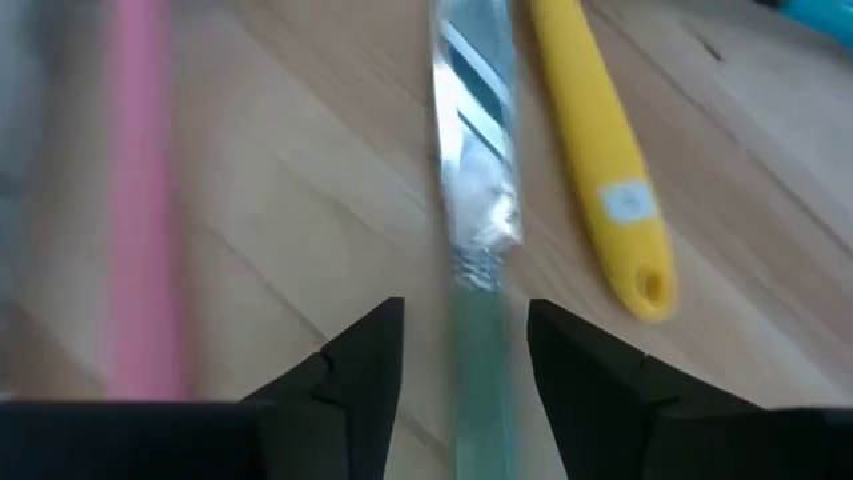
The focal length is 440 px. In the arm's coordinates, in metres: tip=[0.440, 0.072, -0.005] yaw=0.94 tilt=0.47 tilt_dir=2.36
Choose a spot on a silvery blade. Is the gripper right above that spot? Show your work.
Silvery blade: at (472, 240)
Going straight down, the gripper lands at: (464, 313)
Offset right in the image ≈ 0.002 m
Offset up in the image ≈ 0.019 m
Image right, in the arm's axes = (cos(yaw), sin(yaw)) = (cos(0.94), sin(0.94)) = (0.590, 0.808)
Image up, in the arm's axes = (-sin(yaw), cos(yaw)) = (-0.808, 0.590)
Move = offset right × image right + offset up × image up = 0.002 × (0.590, 0.808) + 0.019 × (-0.808, 0.590) = (-0.014, 0.013) m
Target = tip + move = (0.440, 0.072) + (-0.014, 0.013) = (0.426, 0.085) m
Length of the move = √((-0.014)² + 0.013²) = 0.019 m
Lined up (within 0.02 m)? 0.019 < 0.02, so yes
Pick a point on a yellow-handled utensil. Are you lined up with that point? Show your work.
Yellow-handled utensil: at (601, 159)
Going straight down, the gripper lands at: (464, 313)
Offset right in the image ≈ 0.036 m
Offset up in the image ≈ 0.040 m
Image right, in the arm's axes = (cos(yaw), sin(yaw)) = (cos(0.94), sin(0.94)) = (0.590, 0.808)
Image up, in the arm's axes = (-sin(yaw), cos(yaw)) = (-0.808, 0.590)
Move = offset right × image right + offset up × image up = 0.036 × (0.590, 0.808) + 0.040 × (-0.808, 0.590) = (-0.011, 0.053) m
Target = tip + move = (0.440, 0.072) + (-0.011, 0.053) = (0.429, 0.125) m
Length of the move = √((-0.011)² + 0.053²) = 0.054 m
Lined up (within 0.02 m)? 0.054 ≥ 0.02, so no
